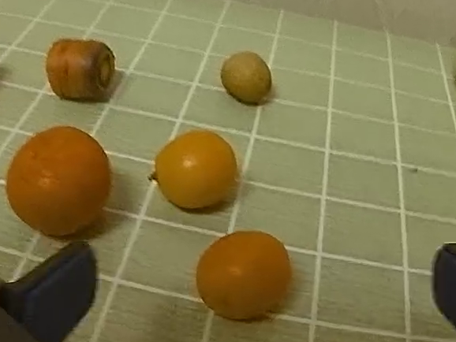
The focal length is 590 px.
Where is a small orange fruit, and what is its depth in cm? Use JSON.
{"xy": [197, 170], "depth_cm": 23.8}
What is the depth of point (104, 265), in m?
0.220
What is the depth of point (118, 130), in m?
0.287
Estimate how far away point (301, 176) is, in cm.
28.1
